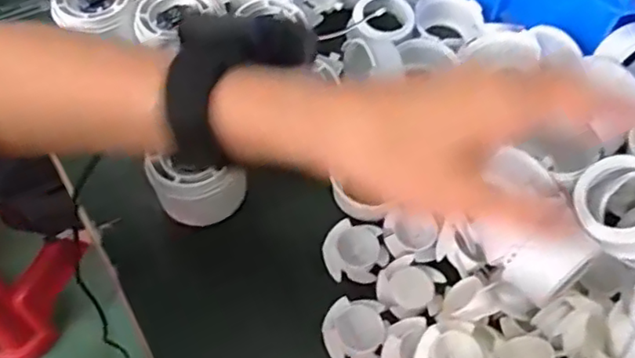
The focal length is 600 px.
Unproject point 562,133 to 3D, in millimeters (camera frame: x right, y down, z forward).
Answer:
(157, -29, 385)

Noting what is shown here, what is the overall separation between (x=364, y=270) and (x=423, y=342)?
0.059 meters

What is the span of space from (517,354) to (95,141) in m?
0.255

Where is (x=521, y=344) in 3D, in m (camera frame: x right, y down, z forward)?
(0.116, 0.093, 0.346)

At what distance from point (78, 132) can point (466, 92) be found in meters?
0.180

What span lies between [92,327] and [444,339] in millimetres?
917

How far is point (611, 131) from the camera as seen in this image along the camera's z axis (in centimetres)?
37.4

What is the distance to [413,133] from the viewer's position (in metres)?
0.239

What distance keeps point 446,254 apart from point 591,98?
0.441 feet

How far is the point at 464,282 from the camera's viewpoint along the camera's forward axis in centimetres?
37.1

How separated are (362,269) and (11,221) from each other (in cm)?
78.3

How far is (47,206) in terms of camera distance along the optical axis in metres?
0.932

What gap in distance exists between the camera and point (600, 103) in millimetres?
375

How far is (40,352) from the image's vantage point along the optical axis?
108.0 centimetres

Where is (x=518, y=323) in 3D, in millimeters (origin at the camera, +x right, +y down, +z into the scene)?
(119, 85, 361)

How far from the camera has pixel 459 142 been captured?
9.39 inches

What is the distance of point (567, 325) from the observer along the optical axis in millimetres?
339

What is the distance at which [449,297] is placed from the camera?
1.216ft
